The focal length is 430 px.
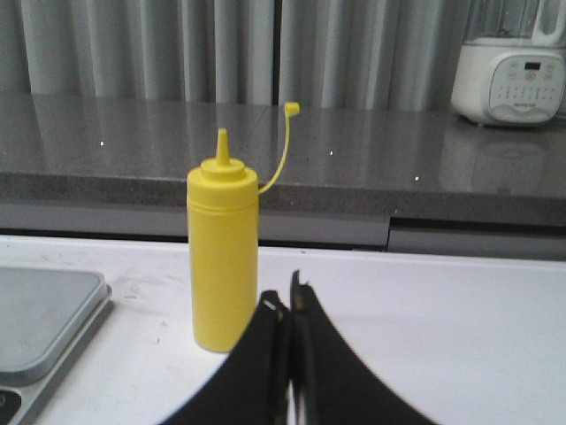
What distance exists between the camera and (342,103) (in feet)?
3.840

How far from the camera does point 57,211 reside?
61.5 centimetres

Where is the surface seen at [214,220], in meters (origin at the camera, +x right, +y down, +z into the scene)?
(-0.055, 0.016, 0.362)

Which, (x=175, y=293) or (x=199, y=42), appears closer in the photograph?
(x=175, y=293)

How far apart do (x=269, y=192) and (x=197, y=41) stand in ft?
2.312

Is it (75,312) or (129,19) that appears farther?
(129,19)

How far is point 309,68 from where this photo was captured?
1.151 m

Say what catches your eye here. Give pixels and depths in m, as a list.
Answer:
- white appliance [511,74]: 0.869 m

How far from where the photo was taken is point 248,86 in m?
1.175

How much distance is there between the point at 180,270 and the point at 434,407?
12.83 inches

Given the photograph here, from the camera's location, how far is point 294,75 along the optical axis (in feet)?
3.750

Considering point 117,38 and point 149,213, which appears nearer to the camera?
point 149,213

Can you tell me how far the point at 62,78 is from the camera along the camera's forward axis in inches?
46.74

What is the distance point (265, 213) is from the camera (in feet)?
1.976

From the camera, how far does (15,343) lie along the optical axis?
364 millimetres

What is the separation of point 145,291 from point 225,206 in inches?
8.17

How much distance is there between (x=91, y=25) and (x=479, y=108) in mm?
947

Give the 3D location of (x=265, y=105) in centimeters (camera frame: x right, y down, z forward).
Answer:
(-3.9, -25.5, 115.2)
